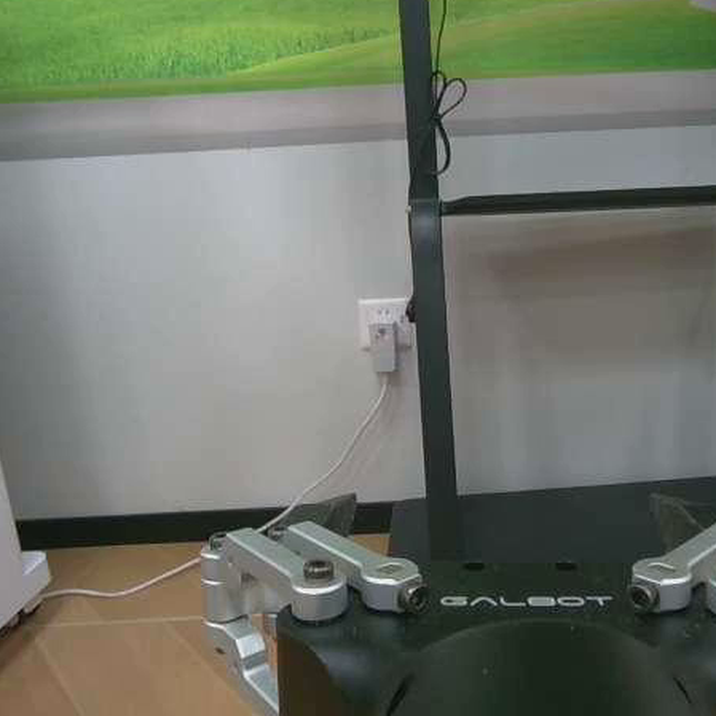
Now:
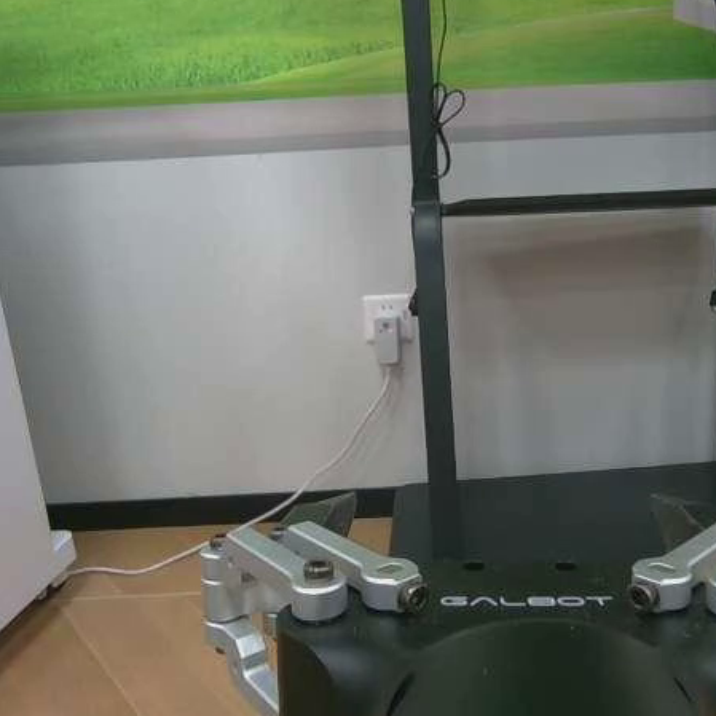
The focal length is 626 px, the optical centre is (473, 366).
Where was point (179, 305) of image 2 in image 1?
[163, 310]
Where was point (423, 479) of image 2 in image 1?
[421, 493]
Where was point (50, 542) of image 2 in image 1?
[20, 565]
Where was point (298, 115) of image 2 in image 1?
[289, 107]
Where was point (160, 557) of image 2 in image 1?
[142, 577]
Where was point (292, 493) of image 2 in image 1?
[285, 507]
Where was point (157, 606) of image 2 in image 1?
[136, 633]
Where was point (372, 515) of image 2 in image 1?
[368, 531]
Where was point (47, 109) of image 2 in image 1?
[19, 100]
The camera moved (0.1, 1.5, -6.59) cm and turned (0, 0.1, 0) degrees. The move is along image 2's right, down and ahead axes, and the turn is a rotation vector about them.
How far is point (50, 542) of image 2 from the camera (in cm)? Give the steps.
Match in image 1: (20, 565)
Lens distortion: small
Without the rotation = (20, 565) rotated by (0, -0.1, 0) degrees = (18, 565)
Disparity in x = 18 - 50 = -32 px
Pixels from centre = 18 - 473 = -455 px
Depth = (focal length * move right - pixels from centre * move ahead) / disparity = (626 * 0.1 - (-455) * (-6.59)) / (-32) = (62.6 - 2998.45) / (-32) = -2935.85 / (-32) = 91.7 cm
